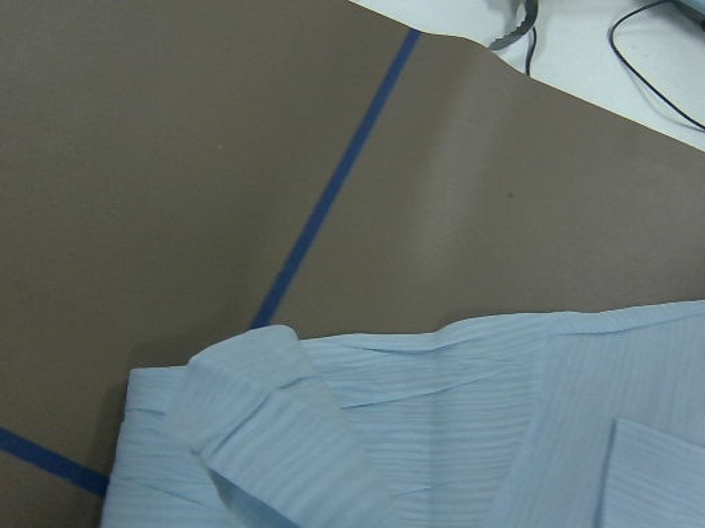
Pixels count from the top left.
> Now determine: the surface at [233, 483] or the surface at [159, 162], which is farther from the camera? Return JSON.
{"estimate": "surface at [159, 162]"}
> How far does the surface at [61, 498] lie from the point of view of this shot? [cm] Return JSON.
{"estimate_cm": 32.8}
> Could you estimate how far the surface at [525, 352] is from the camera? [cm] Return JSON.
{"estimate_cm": 39.9}
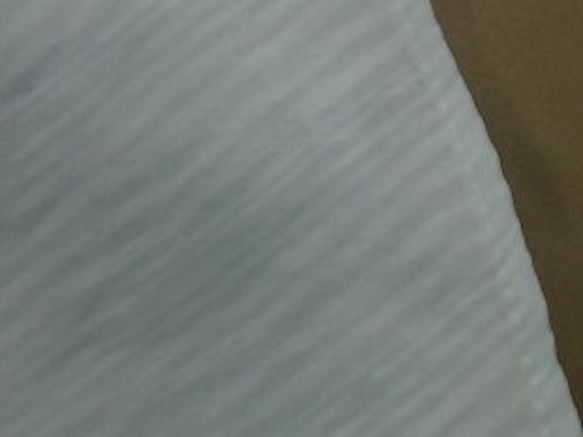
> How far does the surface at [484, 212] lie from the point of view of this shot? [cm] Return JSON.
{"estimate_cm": 14.1}
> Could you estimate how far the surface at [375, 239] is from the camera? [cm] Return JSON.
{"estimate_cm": 14.2}
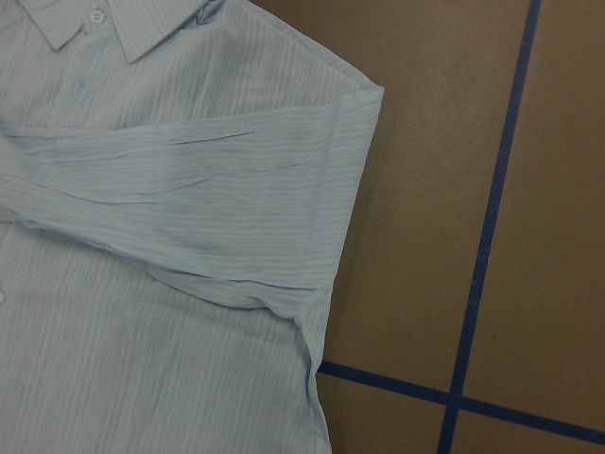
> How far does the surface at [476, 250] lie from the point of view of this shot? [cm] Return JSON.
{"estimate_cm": 36.3}
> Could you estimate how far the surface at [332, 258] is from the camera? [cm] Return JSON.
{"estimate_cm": 34.8}
